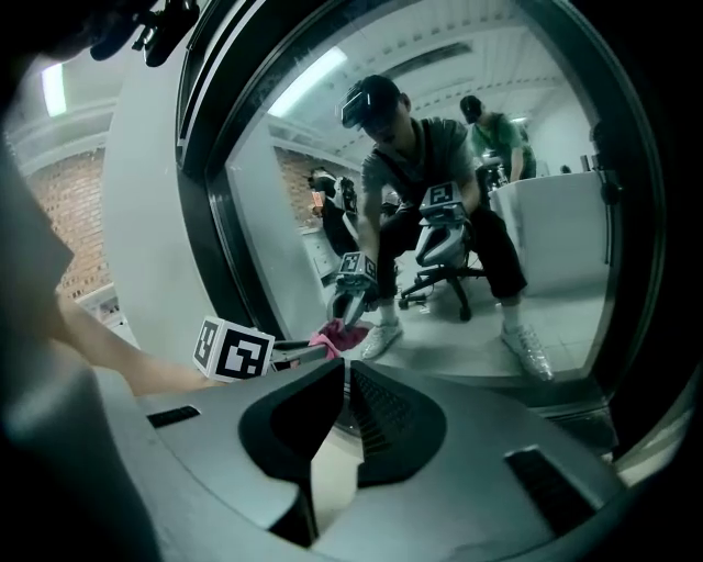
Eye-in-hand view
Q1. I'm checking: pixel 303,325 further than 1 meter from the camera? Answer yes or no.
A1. no

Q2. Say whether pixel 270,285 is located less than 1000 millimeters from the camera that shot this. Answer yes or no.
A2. yes

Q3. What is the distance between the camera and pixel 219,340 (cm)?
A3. 14.1

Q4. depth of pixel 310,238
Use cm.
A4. 182.8

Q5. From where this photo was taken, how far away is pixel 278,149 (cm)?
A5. 221.2

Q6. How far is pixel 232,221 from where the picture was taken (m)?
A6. 0.502

